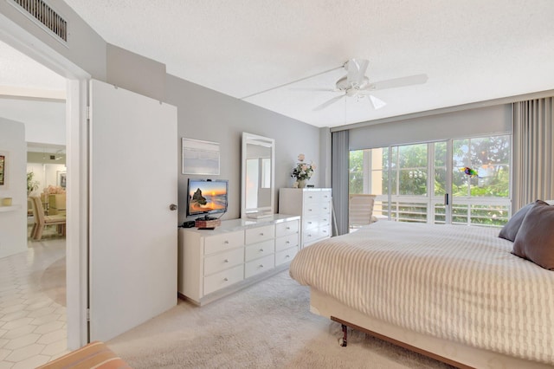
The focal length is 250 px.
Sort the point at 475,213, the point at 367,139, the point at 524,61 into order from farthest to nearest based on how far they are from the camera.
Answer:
the point at 367,139 > the point at 475,213 > the point at 524,61

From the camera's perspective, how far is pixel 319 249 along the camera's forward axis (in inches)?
80.9

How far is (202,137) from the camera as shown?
3.13 m

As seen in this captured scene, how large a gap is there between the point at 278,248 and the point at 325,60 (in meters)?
2.38

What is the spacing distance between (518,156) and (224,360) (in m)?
4.48

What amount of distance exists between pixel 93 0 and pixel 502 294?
3123 millimetres

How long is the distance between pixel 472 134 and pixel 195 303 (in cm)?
465

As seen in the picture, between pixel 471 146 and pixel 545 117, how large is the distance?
913mm

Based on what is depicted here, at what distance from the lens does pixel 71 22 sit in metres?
1.74

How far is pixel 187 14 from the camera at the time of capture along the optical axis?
1812 millimetres

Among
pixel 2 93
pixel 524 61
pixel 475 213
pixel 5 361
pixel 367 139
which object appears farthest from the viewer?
pixel 367 139

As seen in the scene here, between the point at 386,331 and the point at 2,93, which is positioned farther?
the point at 2,93

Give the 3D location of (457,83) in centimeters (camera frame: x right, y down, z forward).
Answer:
(222, -124, 301)

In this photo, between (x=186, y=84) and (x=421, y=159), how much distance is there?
418 centimetres

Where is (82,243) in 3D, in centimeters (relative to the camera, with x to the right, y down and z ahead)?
(-150, 46, 189)

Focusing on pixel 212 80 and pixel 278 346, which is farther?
pixel 212 80

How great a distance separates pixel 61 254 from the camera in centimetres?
429

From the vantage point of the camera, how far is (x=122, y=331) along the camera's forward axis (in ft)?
6.79

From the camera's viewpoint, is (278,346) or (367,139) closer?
(278,346)

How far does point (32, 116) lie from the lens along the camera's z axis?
429 centimetres

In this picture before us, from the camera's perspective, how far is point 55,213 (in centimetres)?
638

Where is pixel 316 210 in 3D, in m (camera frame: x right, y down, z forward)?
(0.69, 0.47, 4.32)

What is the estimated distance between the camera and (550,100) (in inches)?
128
